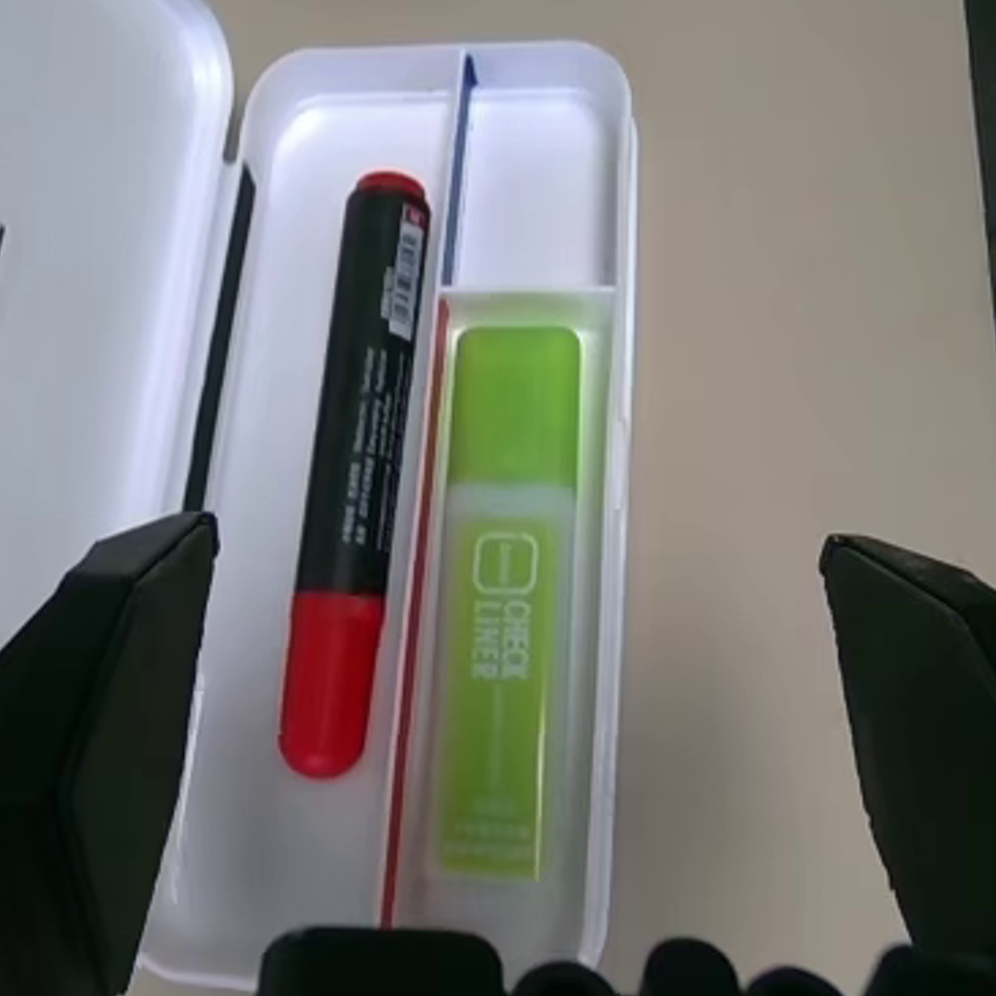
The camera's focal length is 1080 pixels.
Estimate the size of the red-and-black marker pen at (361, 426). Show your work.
True size: about 12.5 cm
Edge pixels: (316, 777), (394, 172)
Size in the image = sqrt((394 - 316)^2 + (777 - 172)^2) = 610 px
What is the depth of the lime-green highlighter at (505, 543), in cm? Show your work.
True size: about 11.2 cm
Edge pixels: (499, 921), (509, 328)
Size in the image = sqrt((509 - 499)^2 + (921 - 328)^2) = 593 px
Distance from the camera = focal length * true size / size in the image = 1080 * 11.2 / 593 = 20.4 cm
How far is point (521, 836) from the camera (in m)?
0.18
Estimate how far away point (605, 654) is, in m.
0.20
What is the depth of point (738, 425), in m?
0.21
